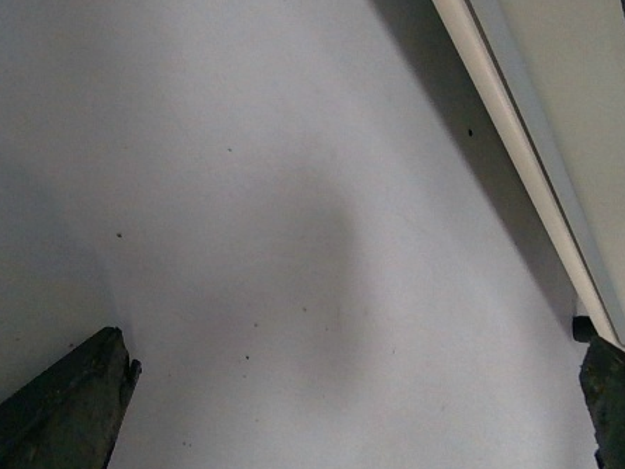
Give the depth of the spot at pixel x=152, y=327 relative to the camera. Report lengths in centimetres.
From the viewpoint of this photo, the spot at pixel x=152, y=327 is 10.6 centimetres away.

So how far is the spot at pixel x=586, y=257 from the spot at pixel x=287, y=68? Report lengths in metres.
The distance from the spot at pixel x=586, y=257 to the spot at pixel x=287, y=68 is 0.158 metres.

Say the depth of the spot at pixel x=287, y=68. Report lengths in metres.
Relative to the camera, the spot at pixel x=287, y=68 sits at a depth of 0.144 metres.

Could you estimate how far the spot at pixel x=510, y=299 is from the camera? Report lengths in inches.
The distance between the lens and the spot at pixel x=510, y=299 is 10.7 inches.

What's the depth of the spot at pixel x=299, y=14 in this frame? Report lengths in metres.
The camera is separated from the spot at pixel x=299, y=14 by 0.150 metres.

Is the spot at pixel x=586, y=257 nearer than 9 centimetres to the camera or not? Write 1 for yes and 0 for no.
0

